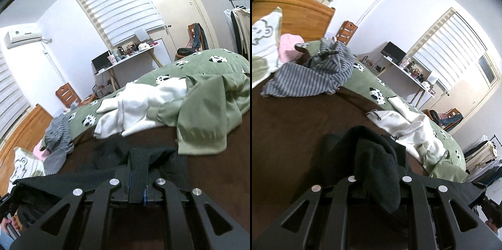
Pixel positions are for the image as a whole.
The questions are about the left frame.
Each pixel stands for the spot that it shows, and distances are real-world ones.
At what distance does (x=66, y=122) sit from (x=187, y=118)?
2.764 ft

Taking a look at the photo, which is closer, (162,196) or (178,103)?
(162,196)

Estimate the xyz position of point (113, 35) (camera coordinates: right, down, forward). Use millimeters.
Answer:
(-217, -1447, 1501)

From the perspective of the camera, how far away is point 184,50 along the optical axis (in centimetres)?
130.9

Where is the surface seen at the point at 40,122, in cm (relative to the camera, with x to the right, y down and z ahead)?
(-103.4, -3.8, 116.9)

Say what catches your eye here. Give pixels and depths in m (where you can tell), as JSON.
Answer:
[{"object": "pale green garment", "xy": [204, 119], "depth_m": 0.310}, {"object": "brown blanket", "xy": [242, 183]}, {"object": "white garment", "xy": [136, 109], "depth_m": 0.578}]

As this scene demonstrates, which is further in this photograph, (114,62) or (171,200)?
(114,62)

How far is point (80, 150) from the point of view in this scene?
759 mm

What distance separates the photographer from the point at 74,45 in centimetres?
160.9

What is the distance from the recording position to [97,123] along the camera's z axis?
0.693 meters

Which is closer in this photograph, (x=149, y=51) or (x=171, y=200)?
(x=171, y=200)

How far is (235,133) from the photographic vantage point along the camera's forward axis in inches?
11.46

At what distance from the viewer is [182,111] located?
0.418 metres

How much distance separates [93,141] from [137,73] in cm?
156.0

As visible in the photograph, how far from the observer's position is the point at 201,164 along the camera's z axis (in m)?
0.308

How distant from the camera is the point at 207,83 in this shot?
1.008 ft

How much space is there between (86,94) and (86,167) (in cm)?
189.7

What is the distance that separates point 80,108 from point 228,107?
1003mm
